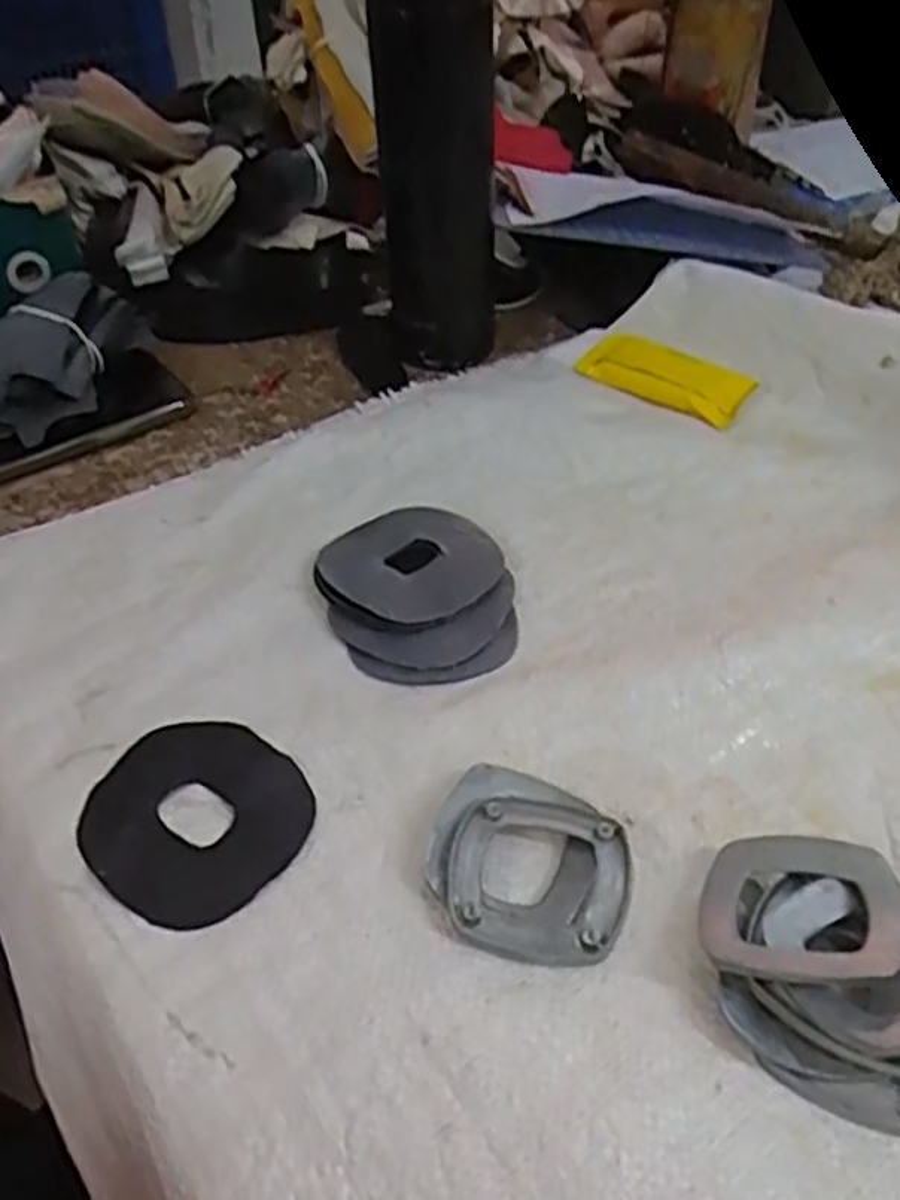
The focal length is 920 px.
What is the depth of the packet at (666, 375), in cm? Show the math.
Opposite edges: (591, 348), (740, 406)
Actual size ≈ 9.7 cm
Size in pixels = √((740 - 591)² + (406 - 348)²) = 160 px
Distance from the camera = focal length × actual size / size in pixels = 920 × 9.7 / 160 = 55.8 cm
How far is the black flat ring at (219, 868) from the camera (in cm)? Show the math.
Opposite edges: (271, 745), (116, 900)
Actual size ≈ 8.2 cm
Size in pixels = √((271 - 116)² + (900 - 745)²) = 219 px
Distance from the camera = focal length × actual size / size in pixels = 920 × 8.2 / 219 = 34.4 cm
